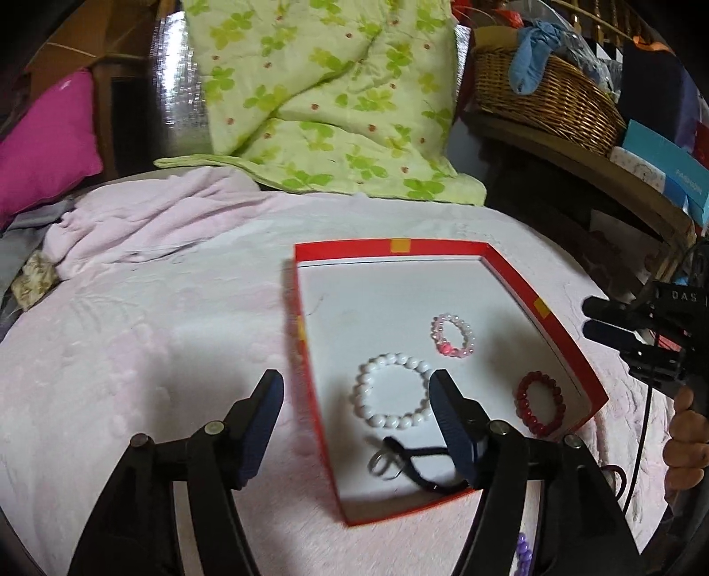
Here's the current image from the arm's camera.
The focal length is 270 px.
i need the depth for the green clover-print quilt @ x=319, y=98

As far as I can tell, the green clover-print quilt @ x=319, y=98 is 0.57 meters from the camera.

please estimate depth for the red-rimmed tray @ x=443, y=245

The camera sees the red-rimmed tray @ x=443, y=245 at a depth of 0.33 meters.

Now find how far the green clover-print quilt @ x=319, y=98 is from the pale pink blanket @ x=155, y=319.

The distance separating the pale pink blanket @ x=155, y=319 and the green clover-print quilt @ x=319, y=98 is roughly 0.67 meters.

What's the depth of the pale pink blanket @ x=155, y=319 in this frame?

From the viewpoint of this photo, the pale pink blanket @ x=155, y=319 is 0.22 meters away.

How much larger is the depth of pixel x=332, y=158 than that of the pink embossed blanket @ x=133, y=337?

Measured from the camera, pixel x=332, y=158 sits behind the pink embossed blanket @ x=133, y=337 by 0.39 meters.

